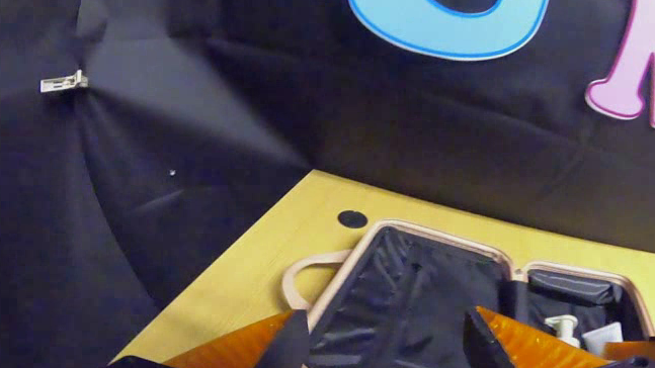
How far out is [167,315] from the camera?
14.37 inches

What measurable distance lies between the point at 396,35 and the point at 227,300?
482mm

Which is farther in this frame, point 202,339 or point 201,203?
point 201,203

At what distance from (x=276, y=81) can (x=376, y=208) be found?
0.320 m

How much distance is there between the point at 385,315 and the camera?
36.7 centimetres

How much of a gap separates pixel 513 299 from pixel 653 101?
44.3cm

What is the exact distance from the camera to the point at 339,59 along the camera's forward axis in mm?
465

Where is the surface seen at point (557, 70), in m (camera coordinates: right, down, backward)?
(0.336, -0.194, -0.366)

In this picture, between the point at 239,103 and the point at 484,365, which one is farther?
the point at 239,103

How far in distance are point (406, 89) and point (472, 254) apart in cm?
31.6

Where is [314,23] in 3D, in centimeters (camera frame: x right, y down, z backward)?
(-3.0, -27.4, -43.9)

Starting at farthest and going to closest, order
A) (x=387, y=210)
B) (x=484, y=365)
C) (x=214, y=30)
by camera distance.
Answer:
(x=387, y=210)
(x=214, y=30)
(x=484, y=365)

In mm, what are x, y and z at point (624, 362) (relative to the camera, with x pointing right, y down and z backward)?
(89, 69, -54)

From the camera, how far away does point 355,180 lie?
2.050 ft

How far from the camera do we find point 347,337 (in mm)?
332

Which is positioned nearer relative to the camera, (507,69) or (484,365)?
(484,365)

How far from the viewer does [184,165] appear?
615 mm

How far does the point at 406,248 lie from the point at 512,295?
18.1 cm

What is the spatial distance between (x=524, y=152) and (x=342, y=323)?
417 millimetres

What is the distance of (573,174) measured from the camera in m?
0.455

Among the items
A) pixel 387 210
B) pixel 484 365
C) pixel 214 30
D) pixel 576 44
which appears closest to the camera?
pixel 484 365

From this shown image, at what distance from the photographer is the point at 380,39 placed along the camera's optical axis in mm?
427

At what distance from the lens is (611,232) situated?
19.24 inches
